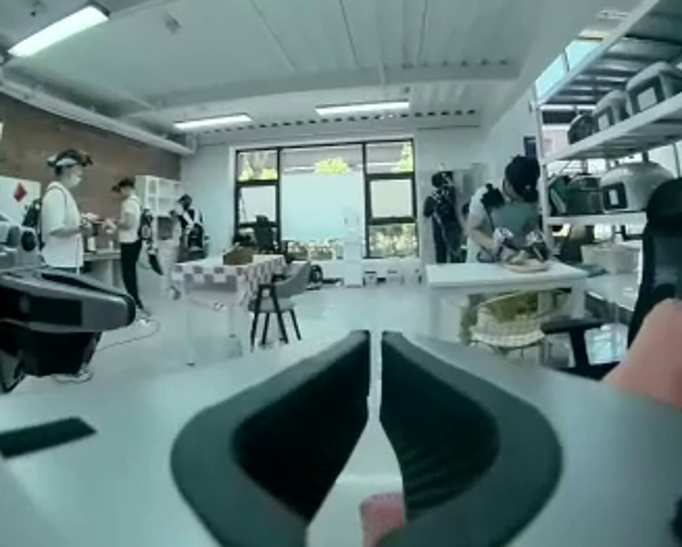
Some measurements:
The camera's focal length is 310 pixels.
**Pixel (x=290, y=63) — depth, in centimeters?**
300.9 centimeters

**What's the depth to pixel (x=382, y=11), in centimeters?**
206.3 centimeters

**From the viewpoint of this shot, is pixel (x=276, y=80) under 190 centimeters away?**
nope

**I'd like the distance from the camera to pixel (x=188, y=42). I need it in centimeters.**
244.1 centimeters

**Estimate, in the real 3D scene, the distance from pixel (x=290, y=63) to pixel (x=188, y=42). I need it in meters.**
1.145 meters

